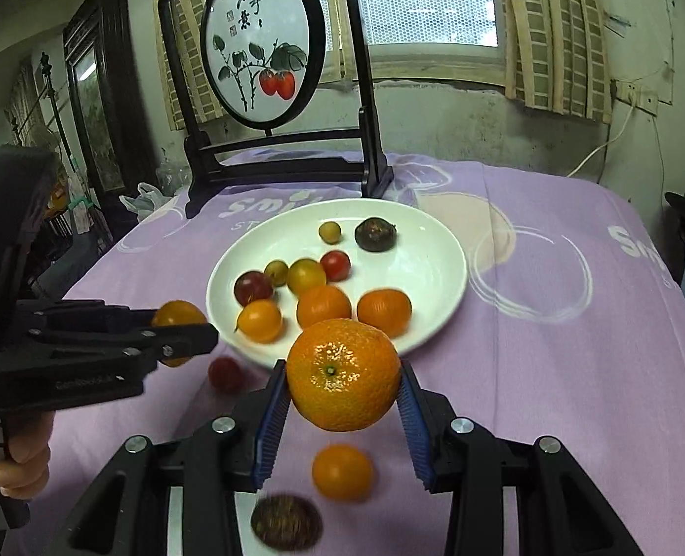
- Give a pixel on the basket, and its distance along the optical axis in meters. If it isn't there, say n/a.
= n/a
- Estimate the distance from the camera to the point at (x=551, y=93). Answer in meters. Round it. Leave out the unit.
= 0.53
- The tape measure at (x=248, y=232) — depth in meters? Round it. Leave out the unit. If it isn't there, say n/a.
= n/a
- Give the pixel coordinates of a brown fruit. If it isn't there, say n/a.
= (x=286, y=522)
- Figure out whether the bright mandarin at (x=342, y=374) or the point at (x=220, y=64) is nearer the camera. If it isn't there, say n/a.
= bright mandarin at (x=342, y=374)
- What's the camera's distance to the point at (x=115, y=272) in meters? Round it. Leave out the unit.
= 0.40
